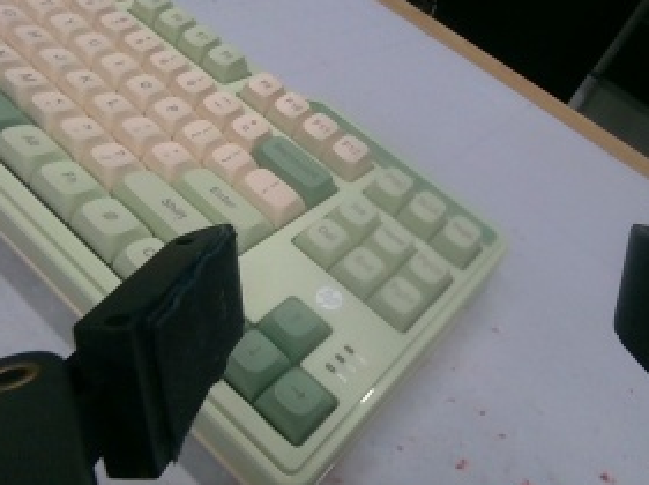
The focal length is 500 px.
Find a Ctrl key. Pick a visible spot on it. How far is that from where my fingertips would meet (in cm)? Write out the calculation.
Where the fingertips would meet: at (428, 267), depth ≈ 11.2 cm
Ctrl key: at (296, 405), depth ≈ 15.0 cm
Ahead = object depth - fingertip depth = 15.0 - 11.2 = 3.8 cm
Right of the fingertips ≈ -3.6 cm
Down from the fingertips ≈ 4.4 cm
Straight-line distance = √(ahead² + right² + down²) = √(3.8² + (-3.6)² + 4.4²) = 6.8 cm
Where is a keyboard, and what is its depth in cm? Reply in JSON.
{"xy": [102, 123], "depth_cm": 20.8}
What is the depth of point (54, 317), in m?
0.17
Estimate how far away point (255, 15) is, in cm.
38.1
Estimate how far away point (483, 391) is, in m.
0.21
